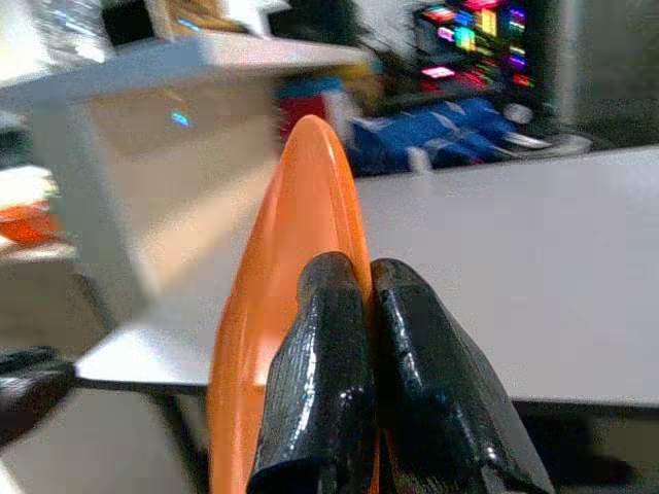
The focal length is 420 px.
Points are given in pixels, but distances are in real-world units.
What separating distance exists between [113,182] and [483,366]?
23.45 inches

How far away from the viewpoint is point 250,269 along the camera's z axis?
0.241 meters

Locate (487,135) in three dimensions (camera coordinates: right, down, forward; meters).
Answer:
(0.368, -0.250, 0.966)

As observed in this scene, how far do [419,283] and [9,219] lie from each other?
3.064ft

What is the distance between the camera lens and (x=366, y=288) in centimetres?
8.3

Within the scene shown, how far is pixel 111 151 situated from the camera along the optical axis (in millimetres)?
560

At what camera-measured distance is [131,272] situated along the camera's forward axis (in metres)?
0.573

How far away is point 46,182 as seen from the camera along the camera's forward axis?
52.9 centimetres

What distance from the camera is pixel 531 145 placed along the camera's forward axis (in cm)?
96.0

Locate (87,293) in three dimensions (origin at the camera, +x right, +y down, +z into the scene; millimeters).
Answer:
(-346, 73, 591)

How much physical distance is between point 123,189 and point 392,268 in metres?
0.576

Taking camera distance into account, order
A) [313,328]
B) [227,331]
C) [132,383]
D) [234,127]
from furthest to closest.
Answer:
[234,127] → [132,383] → [227,331] → [313,328]

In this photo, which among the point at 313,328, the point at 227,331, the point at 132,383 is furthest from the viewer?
the point at 132,383

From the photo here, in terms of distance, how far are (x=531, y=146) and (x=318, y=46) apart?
53.5 centimetres

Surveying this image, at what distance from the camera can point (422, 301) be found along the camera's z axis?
0.073 meters

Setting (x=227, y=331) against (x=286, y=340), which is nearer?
(x=286, y=340)

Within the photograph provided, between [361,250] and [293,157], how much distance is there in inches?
4.05

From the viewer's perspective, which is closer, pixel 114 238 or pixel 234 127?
pixel 114 238

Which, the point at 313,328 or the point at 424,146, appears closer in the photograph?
the point at 313,328

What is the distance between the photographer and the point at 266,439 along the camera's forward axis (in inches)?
2.32

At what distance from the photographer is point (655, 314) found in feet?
1.144

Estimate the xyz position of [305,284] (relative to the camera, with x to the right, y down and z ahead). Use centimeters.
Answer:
(-0.5, 0.8, 8.2)
